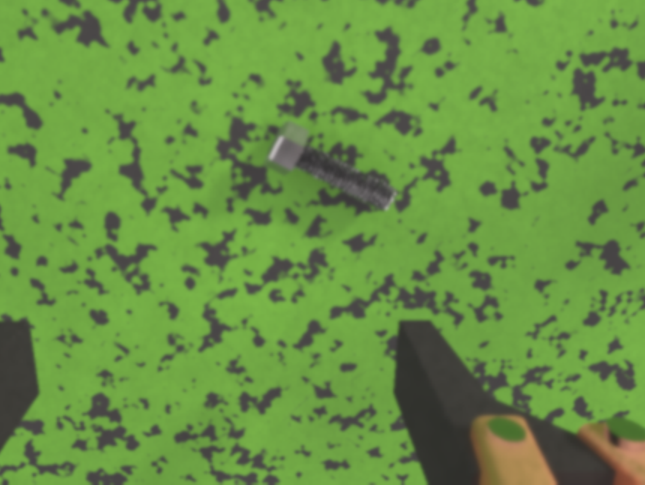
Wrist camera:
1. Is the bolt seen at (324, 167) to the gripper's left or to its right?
Easy: right.
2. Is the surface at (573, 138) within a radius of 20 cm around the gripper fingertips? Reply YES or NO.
YES
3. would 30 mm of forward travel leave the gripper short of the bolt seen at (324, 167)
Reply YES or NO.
NO
